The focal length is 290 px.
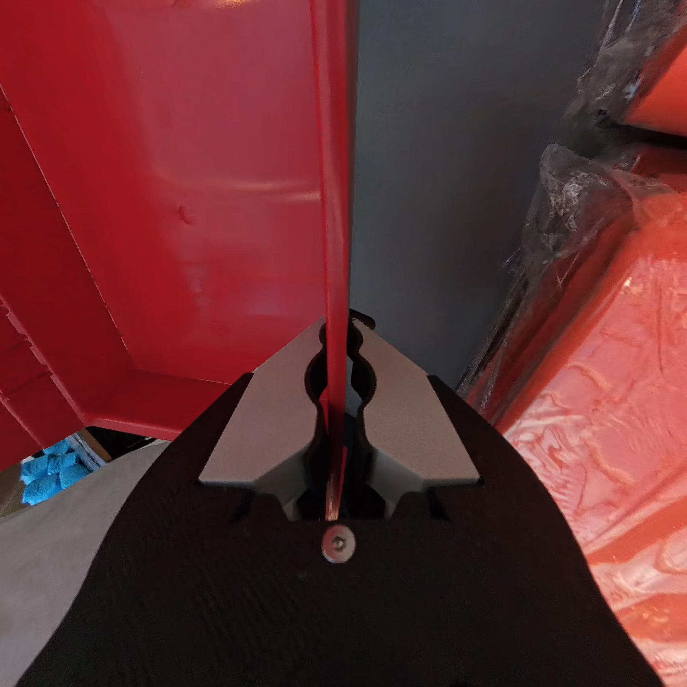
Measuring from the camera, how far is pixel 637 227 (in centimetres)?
8.0

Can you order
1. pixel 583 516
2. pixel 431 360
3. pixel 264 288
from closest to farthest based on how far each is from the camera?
pixel 583 516, pixel 264 288, pixel 431 360

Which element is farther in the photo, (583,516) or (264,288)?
(264,288)

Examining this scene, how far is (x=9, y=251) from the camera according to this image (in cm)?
16.3

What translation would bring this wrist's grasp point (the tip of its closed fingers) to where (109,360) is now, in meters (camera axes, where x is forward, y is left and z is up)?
(0.062, 0.173, -0.026)

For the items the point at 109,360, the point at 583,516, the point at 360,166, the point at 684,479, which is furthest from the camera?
the point at 360,166

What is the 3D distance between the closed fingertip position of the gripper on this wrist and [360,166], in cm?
23.0

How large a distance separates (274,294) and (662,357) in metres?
0.166

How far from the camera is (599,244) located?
99mm

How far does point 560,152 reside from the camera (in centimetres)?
21.0

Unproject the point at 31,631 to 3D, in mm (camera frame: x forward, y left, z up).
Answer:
(213, 231, -213)

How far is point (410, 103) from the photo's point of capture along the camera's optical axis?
25.9cm

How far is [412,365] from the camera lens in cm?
9.9

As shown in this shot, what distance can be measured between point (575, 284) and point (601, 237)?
0.056ft

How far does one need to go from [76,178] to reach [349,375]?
304 millimetres

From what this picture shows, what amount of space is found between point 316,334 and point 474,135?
0.246 m

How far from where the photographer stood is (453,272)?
294 mm

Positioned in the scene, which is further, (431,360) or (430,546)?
(431,360)

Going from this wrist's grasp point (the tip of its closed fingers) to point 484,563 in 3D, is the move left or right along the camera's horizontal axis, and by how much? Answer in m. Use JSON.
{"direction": "right", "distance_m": 0.025}

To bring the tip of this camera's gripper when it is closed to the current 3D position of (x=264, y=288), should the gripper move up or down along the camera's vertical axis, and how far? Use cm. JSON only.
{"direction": "up", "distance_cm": 2.0}

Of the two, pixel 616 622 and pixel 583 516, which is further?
pixel 583 516

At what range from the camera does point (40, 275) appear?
0.177 meters

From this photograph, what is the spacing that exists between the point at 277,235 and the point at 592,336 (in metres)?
0.144

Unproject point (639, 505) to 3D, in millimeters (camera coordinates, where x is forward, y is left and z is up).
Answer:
(107, -110, -60)

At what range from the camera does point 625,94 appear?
11.2cm

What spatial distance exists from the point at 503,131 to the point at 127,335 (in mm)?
336

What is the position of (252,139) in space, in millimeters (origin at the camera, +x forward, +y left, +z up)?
(137, 43, 97)
